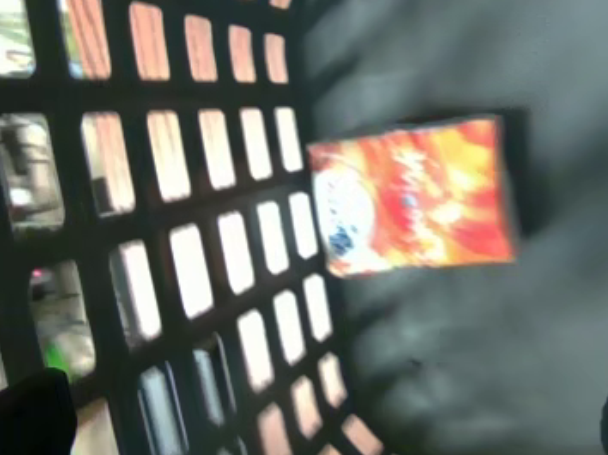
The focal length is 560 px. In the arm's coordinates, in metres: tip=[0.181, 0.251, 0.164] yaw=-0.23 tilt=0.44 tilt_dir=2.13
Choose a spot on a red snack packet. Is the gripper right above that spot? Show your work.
Red snack packet: pixel (411, 205)
Where the gripper would land: (434, 250)
Error right in the image ≈ -0.009 m
Error up in the image ≈ 0.016 m
Image right, in the arm's axes = (cos(yaw), sin(yaw)) = (cos(-0.23), sin(-0.23)) = (0.974, -0.228)
Image up, in the arm's axes = (-sin(yaw), cos(yaw)) = (0.228, 0.974)
Move = error right * image right + error up * image up = -0.009 * (0.974, -0.228) + 0.016 * (0.228, 0.974) = (-0.005, 0.018) m
Goal = tip + move = (0.181, 0.251) + (-0.005, 0.018) = (0.176, 0.269) m
Distance to move = sqrt((-0.005)^2 + 0.018^2) = 0.019 m
Lined up (within 0.02 m)? 0.019 < 0.02, so yes
